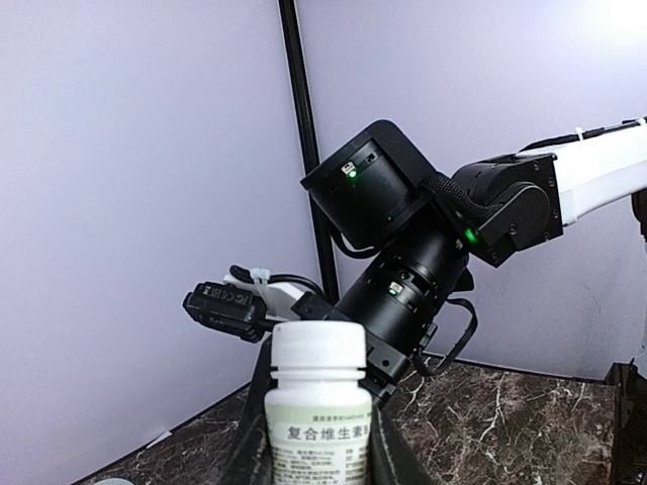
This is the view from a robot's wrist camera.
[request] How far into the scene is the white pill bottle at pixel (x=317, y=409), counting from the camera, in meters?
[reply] Approximately 0.076 m.
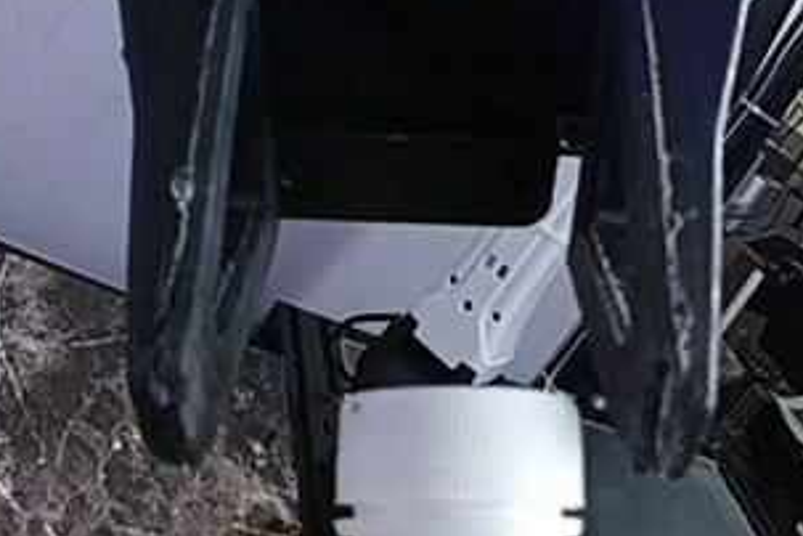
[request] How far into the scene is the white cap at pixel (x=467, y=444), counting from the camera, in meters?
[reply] Approximately 0.082 m.
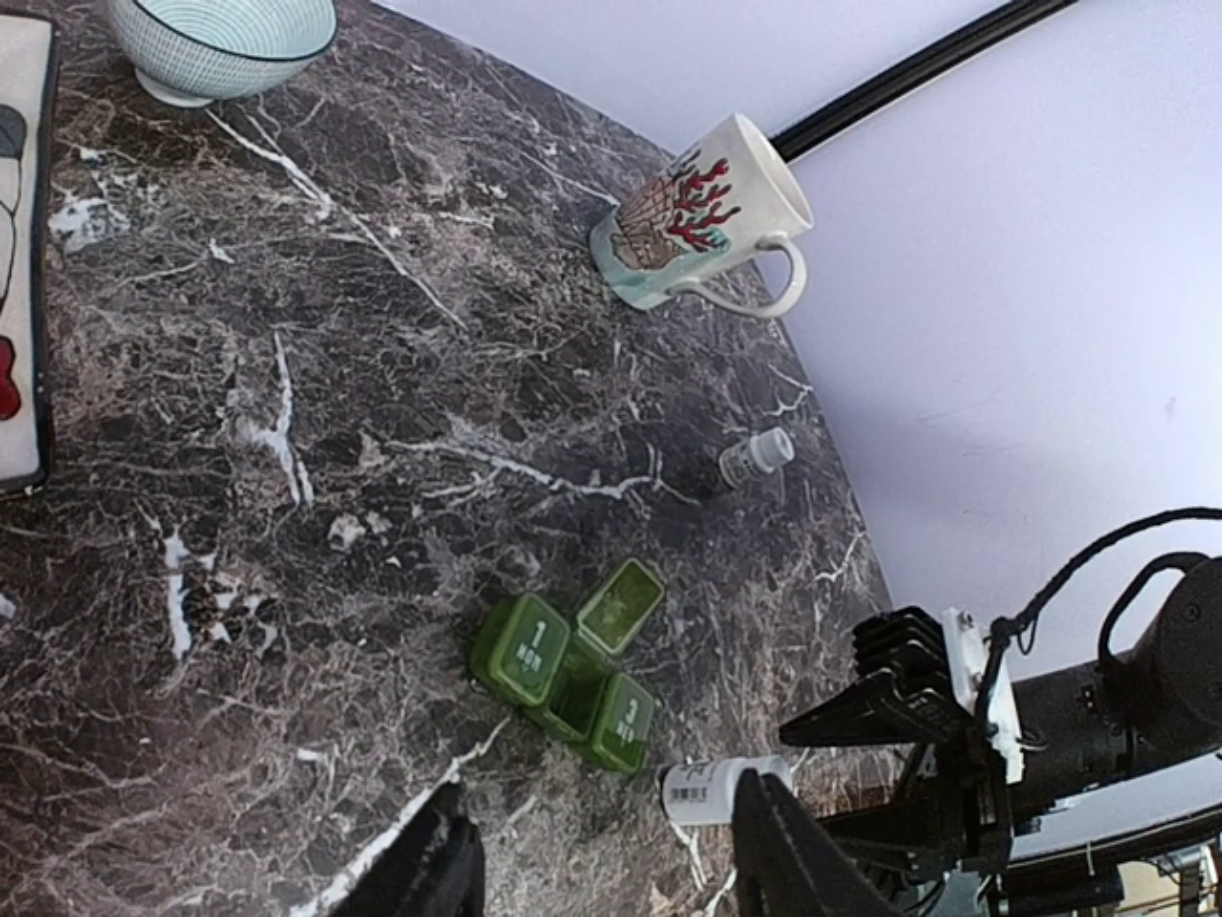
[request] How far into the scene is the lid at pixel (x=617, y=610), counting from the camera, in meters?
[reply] Approximately 0.279 m.
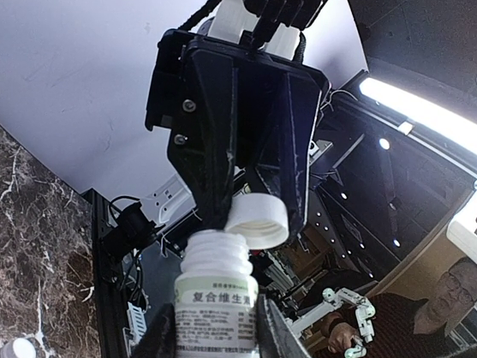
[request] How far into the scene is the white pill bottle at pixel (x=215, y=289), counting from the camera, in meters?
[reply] Approximately 0.083 m.
